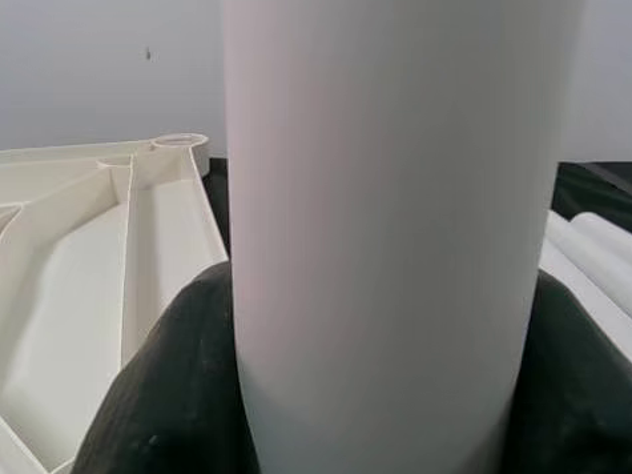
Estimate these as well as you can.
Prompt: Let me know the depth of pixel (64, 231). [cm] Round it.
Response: 36cm, roughly.

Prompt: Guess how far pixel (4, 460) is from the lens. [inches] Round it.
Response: 7in.

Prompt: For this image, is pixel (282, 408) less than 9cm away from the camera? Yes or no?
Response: yes

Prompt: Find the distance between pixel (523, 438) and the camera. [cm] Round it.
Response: The camera is 6cm from pixel (523, 438).

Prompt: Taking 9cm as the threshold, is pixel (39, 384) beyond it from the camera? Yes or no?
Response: yes

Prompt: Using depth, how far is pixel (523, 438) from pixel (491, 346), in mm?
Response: ~13mm

